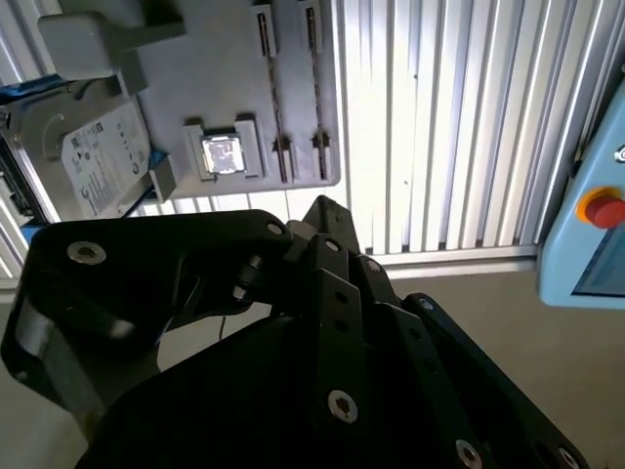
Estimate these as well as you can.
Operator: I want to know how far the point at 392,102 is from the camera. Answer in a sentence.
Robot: It's roughly 13.4 inches from the lens.
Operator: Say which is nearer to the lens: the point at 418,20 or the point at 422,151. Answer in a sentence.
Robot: The point at 418,20 is nearer.
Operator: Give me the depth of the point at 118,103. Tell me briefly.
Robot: Depth: 11.9 inches.
